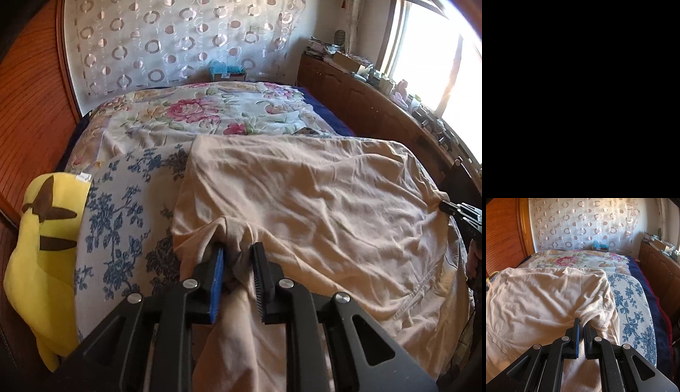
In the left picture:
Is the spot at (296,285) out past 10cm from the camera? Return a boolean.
false
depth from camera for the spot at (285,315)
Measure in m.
about 0.065m
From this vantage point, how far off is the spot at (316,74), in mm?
about 1505mm
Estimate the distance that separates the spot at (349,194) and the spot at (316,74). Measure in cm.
about 198.5cm
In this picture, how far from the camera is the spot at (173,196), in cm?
about 17.8cm
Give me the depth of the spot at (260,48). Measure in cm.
about 140.0cm
